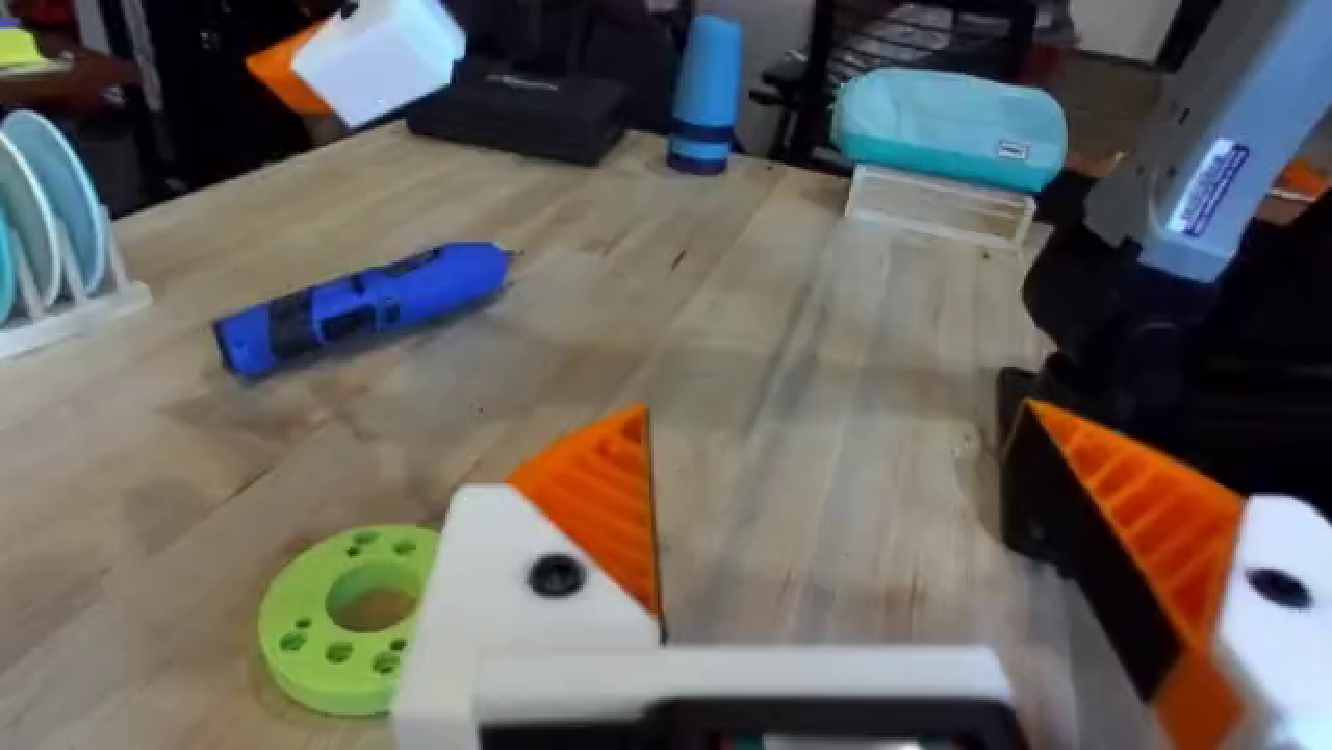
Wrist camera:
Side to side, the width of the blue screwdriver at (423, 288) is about 4.0 cm.
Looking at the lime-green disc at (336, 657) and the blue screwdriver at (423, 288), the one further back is the blue screwdriver.
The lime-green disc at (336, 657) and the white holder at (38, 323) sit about 33.1 cm from each other.
